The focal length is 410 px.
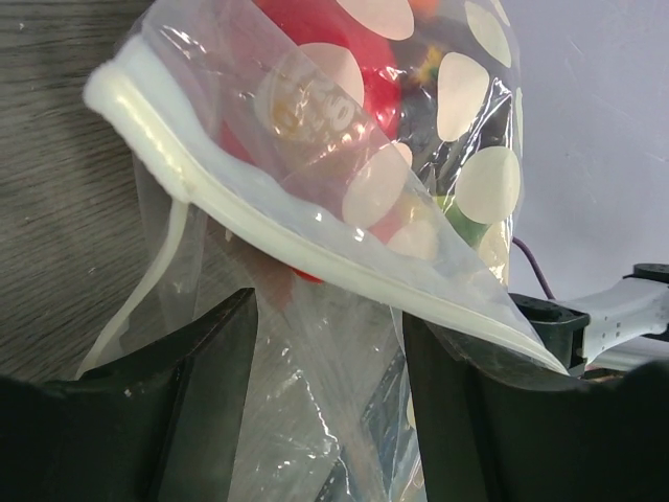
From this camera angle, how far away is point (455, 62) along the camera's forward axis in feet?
0.451

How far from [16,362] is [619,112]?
68.5 centimetres

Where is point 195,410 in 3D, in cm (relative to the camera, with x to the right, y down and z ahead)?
(-2.8, 3.2, 8.3)

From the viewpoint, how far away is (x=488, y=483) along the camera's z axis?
72mm

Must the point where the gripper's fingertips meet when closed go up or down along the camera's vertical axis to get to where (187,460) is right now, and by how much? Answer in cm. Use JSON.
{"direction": "down", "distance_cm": 2.4}

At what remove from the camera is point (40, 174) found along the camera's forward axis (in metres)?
0.112

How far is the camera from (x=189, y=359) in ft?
0.275

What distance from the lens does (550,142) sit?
61.2 centimetres

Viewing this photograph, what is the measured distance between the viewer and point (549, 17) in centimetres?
53.7

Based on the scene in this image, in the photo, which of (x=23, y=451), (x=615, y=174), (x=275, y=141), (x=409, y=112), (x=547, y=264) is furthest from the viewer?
(x=547, y=264)

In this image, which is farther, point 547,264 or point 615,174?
point 547,264

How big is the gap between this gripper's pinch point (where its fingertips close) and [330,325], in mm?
121

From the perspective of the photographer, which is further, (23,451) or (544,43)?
(544,43)

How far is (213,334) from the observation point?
0.100 m

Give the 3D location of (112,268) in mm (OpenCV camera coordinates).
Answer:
(-73, 5, 133)

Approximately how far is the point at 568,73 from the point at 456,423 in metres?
0.625

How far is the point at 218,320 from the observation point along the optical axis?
111 millimetres

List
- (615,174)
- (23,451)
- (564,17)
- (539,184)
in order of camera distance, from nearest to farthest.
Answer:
(23,451), (564,17), (615,174), (539,184)

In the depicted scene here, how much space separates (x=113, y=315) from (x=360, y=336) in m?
0.201

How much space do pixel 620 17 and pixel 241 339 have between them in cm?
63.1

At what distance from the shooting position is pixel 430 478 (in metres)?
0.106

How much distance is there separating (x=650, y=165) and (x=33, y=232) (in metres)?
0.704

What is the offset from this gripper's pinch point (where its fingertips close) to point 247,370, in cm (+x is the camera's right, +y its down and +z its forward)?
(-2.6, 2.1, -1.9)

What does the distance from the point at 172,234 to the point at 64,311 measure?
0.042 meters

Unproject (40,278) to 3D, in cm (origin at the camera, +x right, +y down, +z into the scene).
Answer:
(-8.3, 0.7, 11.4)

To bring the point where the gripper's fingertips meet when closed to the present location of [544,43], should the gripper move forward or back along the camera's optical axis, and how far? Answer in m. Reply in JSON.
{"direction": "forward", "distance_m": 0.402}

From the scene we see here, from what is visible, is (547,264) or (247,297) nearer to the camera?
(247,297)
